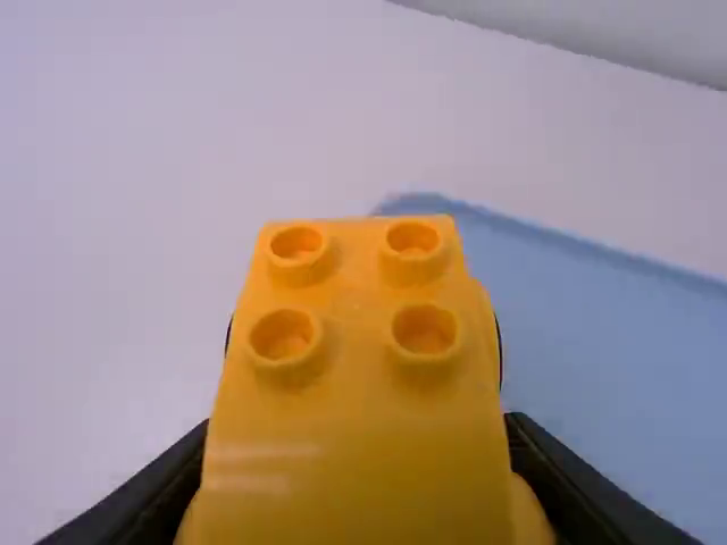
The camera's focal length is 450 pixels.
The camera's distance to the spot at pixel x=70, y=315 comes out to 22.9 cm.
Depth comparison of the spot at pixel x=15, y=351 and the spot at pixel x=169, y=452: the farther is the spot at pixel x=15, y=351.
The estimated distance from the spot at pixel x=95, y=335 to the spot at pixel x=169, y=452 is 18.7 cm.
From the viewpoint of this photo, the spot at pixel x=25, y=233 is 24.5 cm away.
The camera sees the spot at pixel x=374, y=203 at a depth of 26.3 cm.
